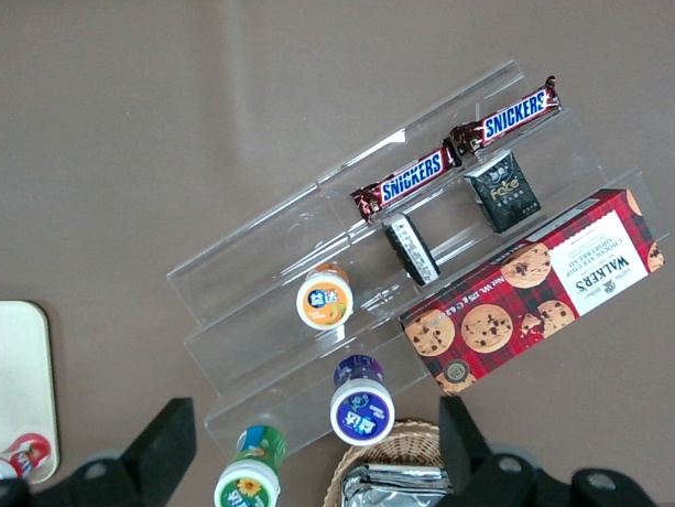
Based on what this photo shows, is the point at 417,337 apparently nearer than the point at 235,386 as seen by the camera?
Yes

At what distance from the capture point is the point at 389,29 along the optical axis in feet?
1.80

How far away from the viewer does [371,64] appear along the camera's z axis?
1.818 ft

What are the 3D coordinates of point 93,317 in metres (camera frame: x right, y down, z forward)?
(-0.325, 0.086, 0.595)

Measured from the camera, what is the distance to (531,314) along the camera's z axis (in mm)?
401

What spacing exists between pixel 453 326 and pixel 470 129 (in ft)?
0.67

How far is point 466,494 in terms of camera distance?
0.304 feet

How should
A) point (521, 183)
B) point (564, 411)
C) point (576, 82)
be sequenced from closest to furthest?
point (521, 183)
point (576, 82)
point (564, 411)

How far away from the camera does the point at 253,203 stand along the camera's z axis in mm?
575

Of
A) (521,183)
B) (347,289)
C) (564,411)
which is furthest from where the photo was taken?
(564,411)

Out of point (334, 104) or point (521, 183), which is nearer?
point (521, 183)

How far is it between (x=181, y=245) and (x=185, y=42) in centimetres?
25.5

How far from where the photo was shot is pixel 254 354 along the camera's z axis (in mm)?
592

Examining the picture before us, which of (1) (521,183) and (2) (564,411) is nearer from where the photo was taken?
(1) (521,183)

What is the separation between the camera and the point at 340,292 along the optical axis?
0.39 meters

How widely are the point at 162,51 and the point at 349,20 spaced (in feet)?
0.78

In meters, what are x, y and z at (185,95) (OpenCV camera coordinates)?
(-0.192, -0.201, 0.561)

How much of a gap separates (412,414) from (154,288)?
391 mm

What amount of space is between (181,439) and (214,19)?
55.2 cm

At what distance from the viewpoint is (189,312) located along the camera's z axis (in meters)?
0.59

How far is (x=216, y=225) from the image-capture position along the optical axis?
1.897 ft

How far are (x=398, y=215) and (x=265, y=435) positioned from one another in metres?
0.26

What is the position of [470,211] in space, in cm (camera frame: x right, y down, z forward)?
(17.7, -5.6, 57.5)
